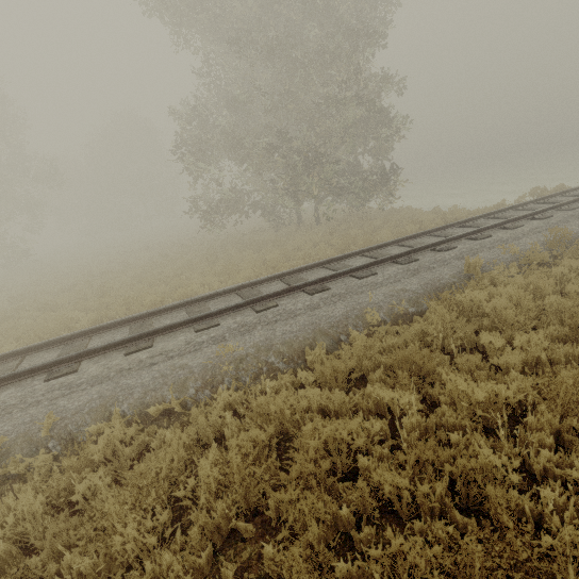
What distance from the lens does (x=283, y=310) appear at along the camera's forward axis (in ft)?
25.2

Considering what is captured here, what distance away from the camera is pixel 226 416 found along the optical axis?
496 cm

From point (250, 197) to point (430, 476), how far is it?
63.1ft

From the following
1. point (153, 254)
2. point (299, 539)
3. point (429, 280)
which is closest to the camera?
point (299, 539)

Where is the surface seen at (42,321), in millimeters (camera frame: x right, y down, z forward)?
(-8104, 1099, 11517)

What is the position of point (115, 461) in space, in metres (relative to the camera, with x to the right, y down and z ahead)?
(-2.38, 2.36, 4.67)

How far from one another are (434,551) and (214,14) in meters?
18.8

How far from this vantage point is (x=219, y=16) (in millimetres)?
15002

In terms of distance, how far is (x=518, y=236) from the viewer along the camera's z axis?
9814mm

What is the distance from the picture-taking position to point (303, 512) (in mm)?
3168

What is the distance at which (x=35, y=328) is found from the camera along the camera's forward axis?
1070 cm

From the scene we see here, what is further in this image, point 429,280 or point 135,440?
point 429,280

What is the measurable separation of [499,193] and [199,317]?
2625cm

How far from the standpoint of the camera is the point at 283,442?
464 centimetres

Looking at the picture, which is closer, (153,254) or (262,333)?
(262,333)

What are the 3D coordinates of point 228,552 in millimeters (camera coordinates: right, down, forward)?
(-611, 2642, 3329)

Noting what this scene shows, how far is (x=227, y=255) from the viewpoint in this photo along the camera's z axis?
17.1 meters

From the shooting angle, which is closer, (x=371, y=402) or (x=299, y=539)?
(x=299, y=539)

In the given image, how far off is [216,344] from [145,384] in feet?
5.00

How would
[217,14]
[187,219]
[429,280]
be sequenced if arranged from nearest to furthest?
1. [429,280]
2. [217,14]
3. [187,219]

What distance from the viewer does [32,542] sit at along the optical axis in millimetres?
3670
